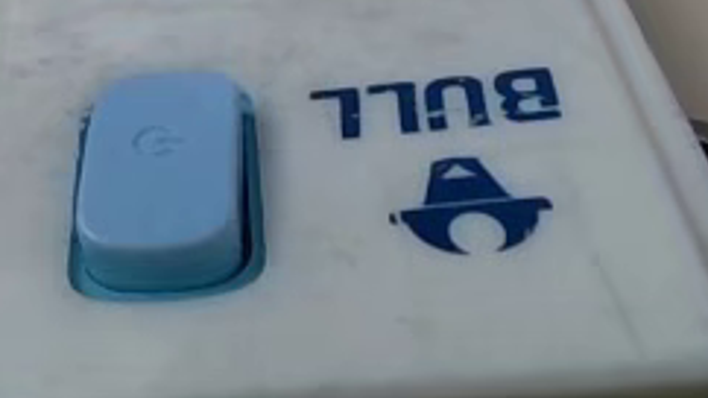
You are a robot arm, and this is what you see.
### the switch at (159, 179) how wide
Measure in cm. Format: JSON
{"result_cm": 1.2}

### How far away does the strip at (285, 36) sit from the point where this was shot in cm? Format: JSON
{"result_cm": 8.8}

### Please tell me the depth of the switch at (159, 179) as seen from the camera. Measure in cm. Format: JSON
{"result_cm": 7.3}

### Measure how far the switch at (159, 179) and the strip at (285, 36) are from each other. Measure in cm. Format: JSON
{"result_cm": 1.9}

